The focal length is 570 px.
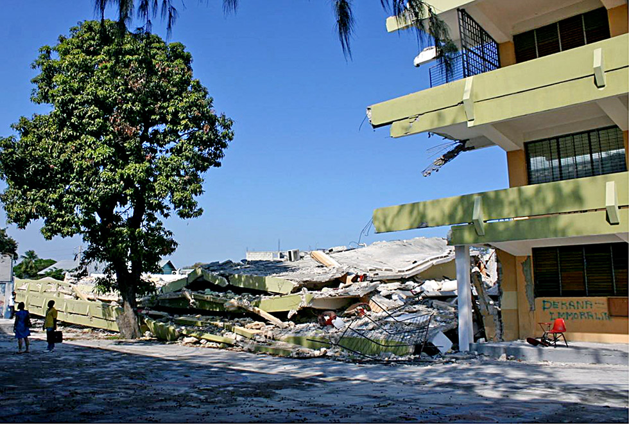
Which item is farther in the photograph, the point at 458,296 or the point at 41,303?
the point at 41,303

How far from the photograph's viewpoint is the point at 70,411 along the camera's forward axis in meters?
7.86

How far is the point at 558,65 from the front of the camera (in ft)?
44.0

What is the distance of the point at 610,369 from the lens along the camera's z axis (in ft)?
39.4

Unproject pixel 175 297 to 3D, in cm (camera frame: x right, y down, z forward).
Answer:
(-559, 345, 2311)

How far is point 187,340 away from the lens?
64.8 feet

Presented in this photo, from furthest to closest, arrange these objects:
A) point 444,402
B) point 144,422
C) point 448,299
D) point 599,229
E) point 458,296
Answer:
1. point 448,299
2. point 458,296
3. point 599,229
4. point 444,402
5. point 144,422

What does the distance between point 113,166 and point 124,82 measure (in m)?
2.72

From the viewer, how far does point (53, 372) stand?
12273 mm

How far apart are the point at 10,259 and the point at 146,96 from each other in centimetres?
2436

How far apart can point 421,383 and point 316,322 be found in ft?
30.8

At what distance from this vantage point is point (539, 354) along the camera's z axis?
529 inches

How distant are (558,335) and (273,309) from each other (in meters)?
9.46

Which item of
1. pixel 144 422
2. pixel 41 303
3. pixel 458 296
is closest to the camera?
pixel 144 422

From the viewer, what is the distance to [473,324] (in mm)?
17109

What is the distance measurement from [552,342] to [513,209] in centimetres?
355

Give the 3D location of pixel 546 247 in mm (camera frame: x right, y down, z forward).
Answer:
(6324, 953, 15648)

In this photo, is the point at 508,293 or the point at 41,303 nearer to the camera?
the point at 508,293

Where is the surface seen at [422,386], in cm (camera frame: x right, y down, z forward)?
(195, 316, 1040)

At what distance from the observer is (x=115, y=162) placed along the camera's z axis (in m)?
18.9

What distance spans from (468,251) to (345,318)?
18.5 feet

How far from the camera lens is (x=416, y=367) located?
13.0 metres
